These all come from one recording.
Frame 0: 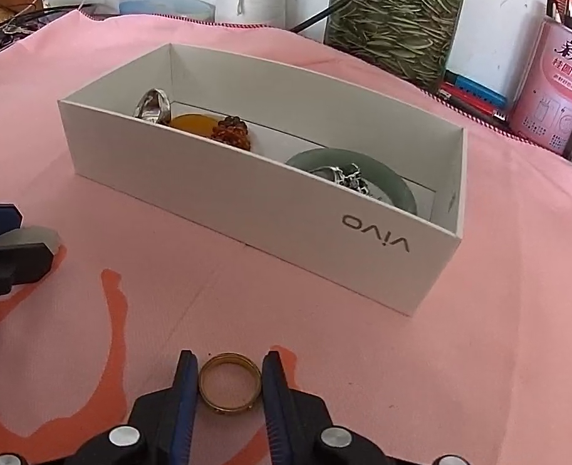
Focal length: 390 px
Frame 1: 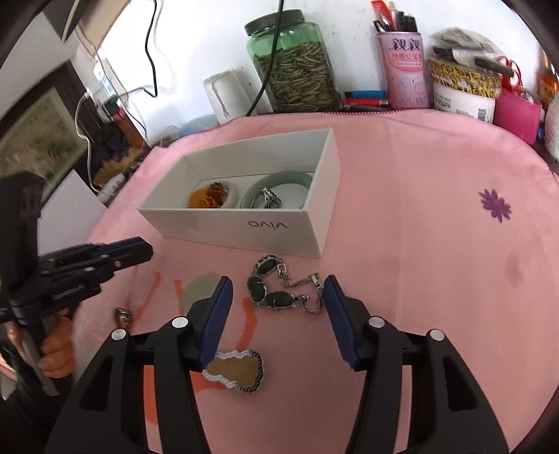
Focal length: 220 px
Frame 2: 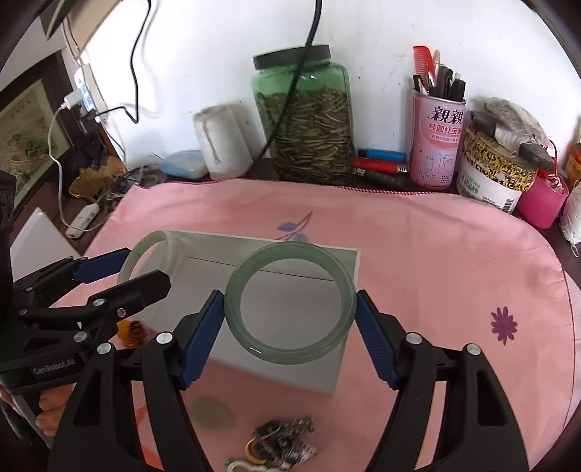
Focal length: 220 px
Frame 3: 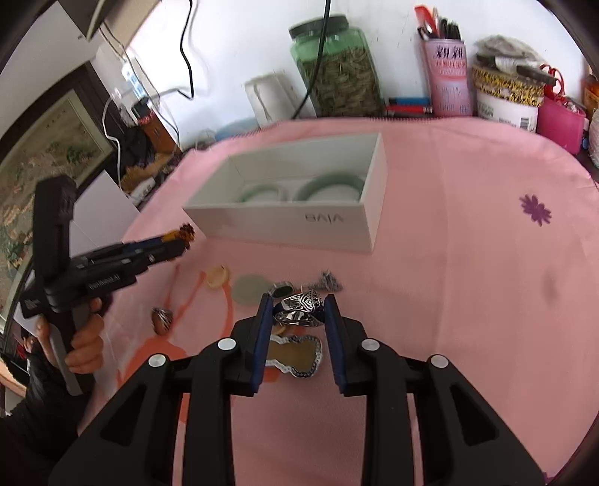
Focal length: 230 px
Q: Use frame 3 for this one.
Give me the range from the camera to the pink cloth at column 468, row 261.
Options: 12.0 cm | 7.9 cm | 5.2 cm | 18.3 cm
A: 12.0 cm
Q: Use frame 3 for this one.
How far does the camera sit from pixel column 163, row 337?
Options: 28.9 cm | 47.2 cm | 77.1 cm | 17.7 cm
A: 17.7 cm
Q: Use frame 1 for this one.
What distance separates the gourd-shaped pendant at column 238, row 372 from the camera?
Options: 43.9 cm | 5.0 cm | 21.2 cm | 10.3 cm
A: 10.3 cm
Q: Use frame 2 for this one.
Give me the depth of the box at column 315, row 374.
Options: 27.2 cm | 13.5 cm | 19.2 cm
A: 13.5 cm
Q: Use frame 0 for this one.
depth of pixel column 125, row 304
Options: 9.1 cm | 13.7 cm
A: 13.7 cm
